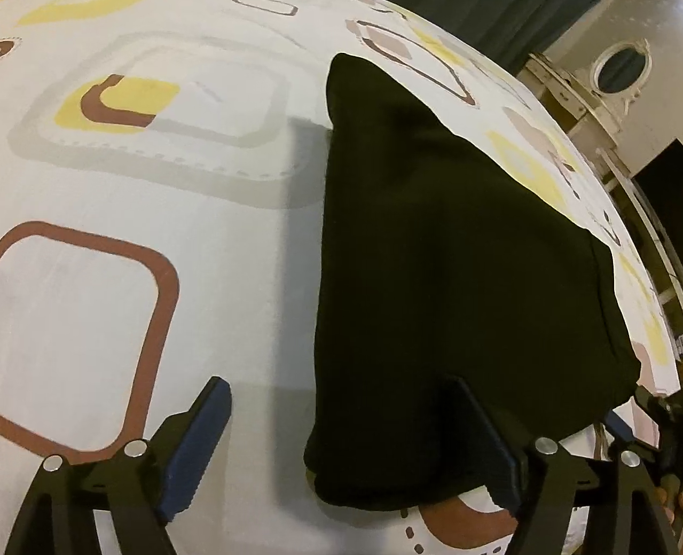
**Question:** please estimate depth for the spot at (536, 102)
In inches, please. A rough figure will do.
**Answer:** Roughly 45 in.

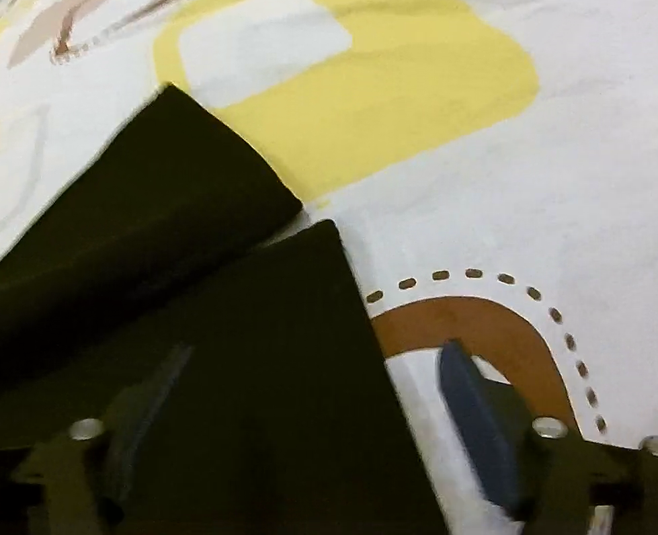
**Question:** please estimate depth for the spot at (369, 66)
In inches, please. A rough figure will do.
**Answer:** Roughly 8 in.

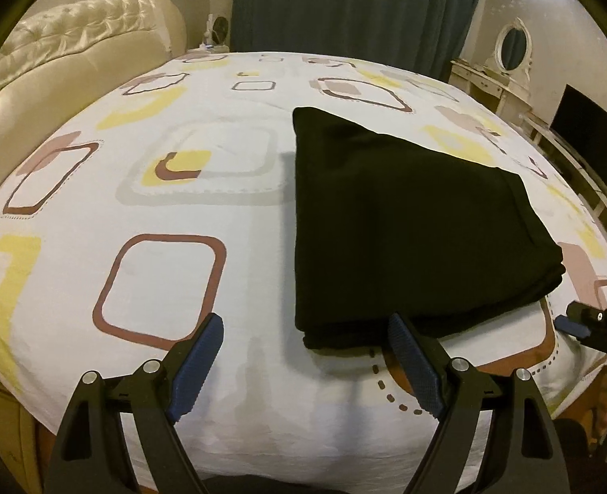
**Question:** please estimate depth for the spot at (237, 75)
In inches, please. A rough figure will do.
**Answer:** Roughly 24 in.

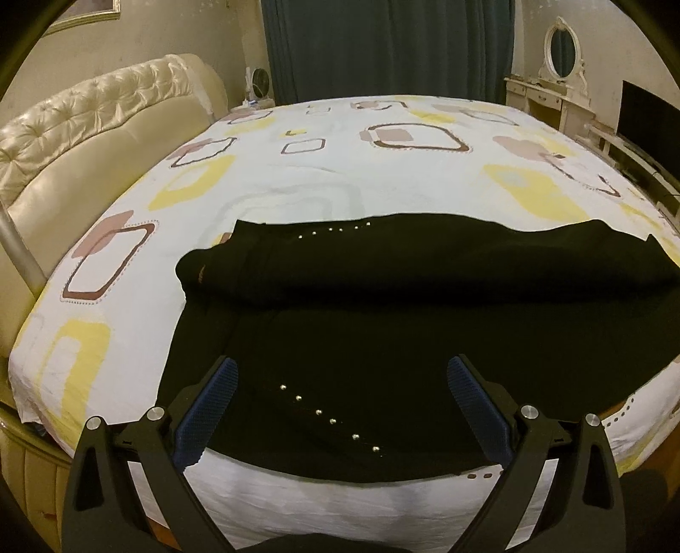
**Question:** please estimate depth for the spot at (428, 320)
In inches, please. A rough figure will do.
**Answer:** Roughly 8 in.

